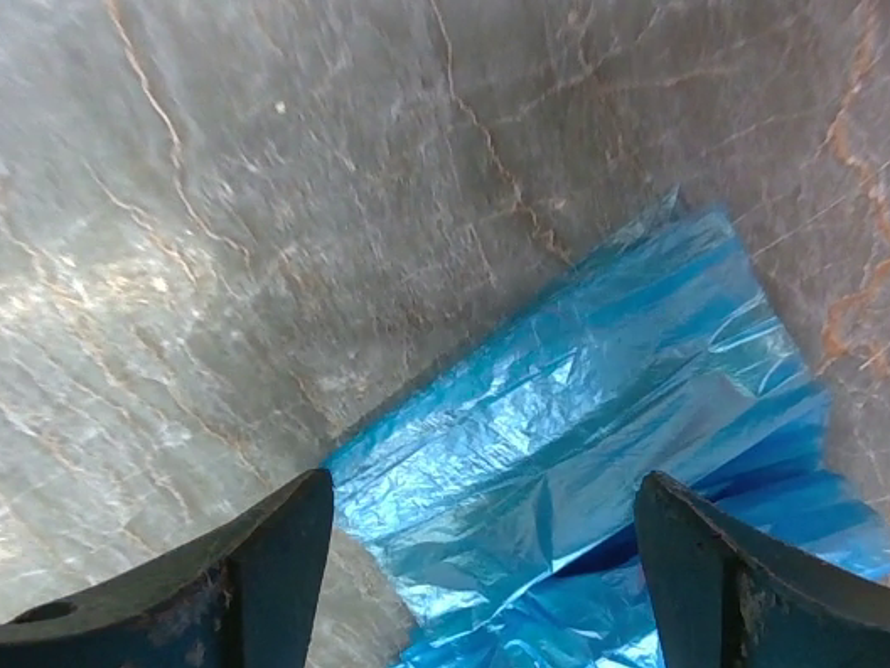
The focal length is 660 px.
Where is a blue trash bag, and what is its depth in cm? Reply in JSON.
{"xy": [487, 493], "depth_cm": 15.9}
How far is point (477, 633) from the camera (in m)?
0.170
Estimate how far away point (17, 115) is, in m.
0.111
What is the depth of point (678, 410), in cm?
15.5
